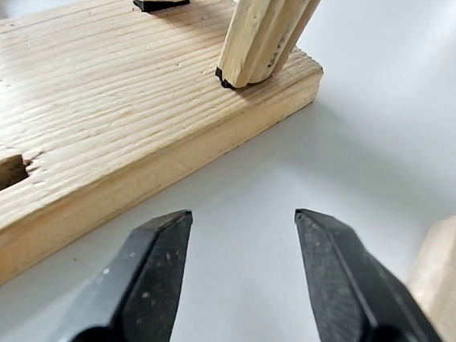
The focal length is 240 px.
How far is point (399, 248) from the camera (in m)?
0.13
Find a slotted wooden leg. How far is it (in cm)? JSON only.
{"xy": [268, 22], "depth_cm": 11.0}
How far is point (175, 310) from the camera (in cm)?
8.0
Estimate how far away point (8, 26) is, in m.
0.14
